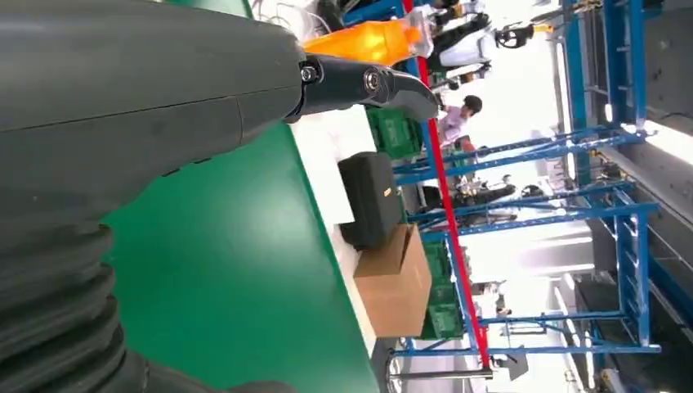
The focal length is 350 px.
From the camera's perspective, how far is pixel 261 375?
1.569ft

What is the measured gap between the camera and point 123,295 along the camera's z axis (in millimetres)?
308

